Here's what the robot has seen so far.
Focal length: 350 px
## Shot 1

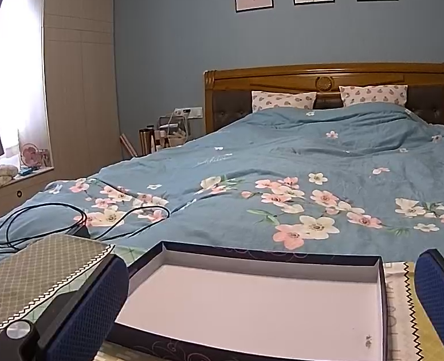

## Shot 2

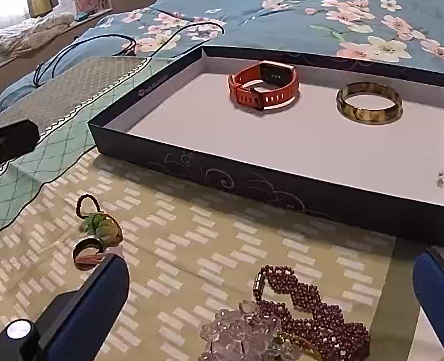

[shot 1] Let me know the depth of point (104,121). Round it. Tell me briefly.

Along the camera's viewing axis, point (104,121) is 3.0 m out.

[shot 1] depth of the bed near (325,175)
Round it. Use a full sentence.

The photo places the bed near (325,175) at a depth of 1.1 m.

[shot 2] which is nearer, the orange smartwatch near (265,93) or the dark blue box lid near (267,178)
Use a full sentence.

Of the orange smartwatch near (265,93) and the dark blue box lid near (267,178), the shallower in depth is the dark blue box lid.

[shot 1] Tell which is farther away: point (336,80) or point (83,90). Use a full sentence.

Of point (336,80) and point (83,90), the one farther from the camera is point (83,90).

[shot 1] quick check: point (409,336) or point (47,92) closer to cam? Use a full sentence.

From the camera's viewpoint, the closer of point (409,336) and point (47,92) is point (409,336).

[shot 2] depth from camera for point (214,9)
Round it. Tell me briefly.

Point (214,9) is at a depth of 1.1 m.

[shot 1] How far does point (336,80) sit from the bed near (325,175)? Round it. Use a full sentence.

Taking depth into account, the bed near (325,175) and point (336,80) are 1.4 m apart.

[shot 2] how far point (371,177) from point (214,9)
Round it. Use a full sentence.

The segment joining point (371,177) and point (214,9) has a length of 1.0 m.

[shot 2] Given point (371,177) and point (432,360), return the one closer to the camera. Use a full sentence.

Between point (432,360) and point (371,177), the nearer to the camera turns out to be point (432,360).

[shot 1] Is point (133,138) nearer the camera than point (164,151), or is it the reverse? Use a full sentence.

For point (133,138) versus point (164,151), closer to the camera is point (164,151).

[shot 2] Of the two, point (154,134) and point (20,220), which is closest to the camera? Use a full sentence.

Looking at point (154,134) and point (20,220), what sits nearer the lens is point (20,220).

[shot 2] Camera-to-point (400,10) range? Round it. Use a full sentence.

From the look of it, point (400,10) is 0.8 m from the camera.

